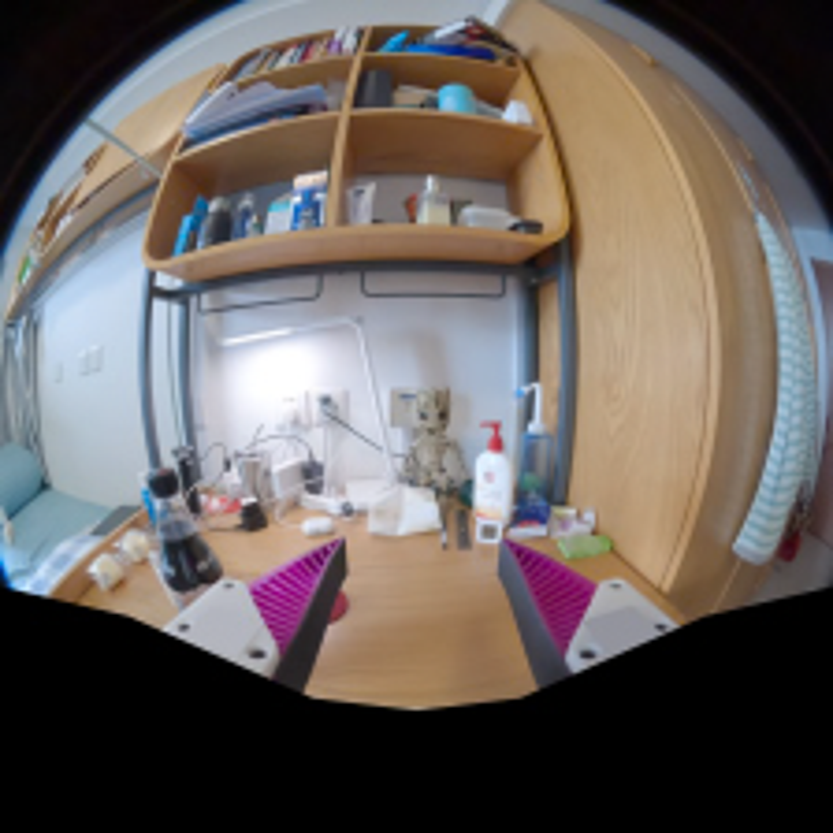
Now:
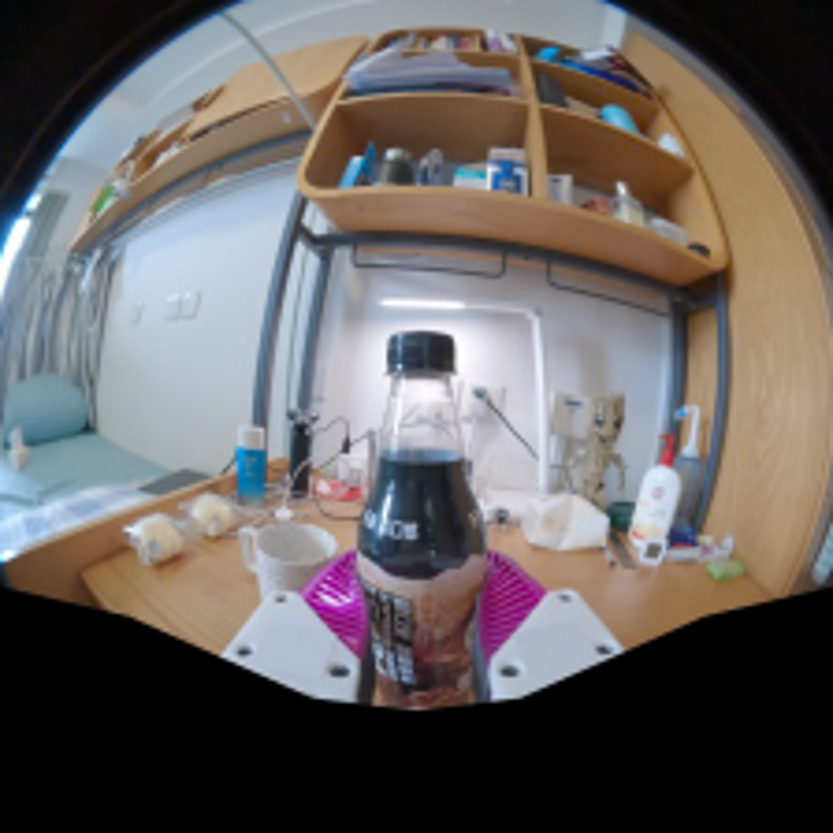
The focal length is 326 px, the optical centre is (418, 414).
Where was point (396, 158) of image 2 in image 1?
[217, 209]
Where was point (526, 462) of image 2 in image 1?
[375, 455]
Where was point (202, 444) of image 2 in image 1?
[128, 480]
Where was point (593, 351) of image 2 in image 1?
[429, 342]
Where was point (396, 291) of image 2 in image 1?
[243, 321]
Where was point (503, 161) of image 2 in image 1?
[304, 190]
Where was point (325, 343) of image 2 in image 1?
[196, 378]
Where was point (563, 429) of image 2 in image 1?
[403, 421]
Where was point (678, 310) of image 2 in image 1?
[525, 285]
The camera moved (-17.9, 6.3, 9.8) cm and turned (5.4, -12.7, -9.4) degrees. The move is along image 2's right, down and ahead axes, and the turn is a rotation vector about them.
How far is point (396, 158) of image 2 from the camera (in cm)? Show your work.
Match in image 1: (217, 209)
Lens distortion: too large to triangulate
Estimated depth ≈ 44.9 cm
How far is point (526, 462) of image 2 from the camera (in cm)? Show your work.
Match in image 1: (375, 455)
Lens distortion: small
With the camera's turn undone = (375, 455) rotated by (-5.4, 12.7, 9.4) degrees = (438, 485)
Shift in x = 438 - 526 = -88 px
Pixels from centre = 438 - 418 = 20 px
Depth = (focal length × move right - pixels from centre × move ahead) / shift = (326 × (-17.9) - 20 × 9.8) / (-88) = (-5835.4 - 196) / (-88) = -6031.4 / (-88) = 68.5 cm
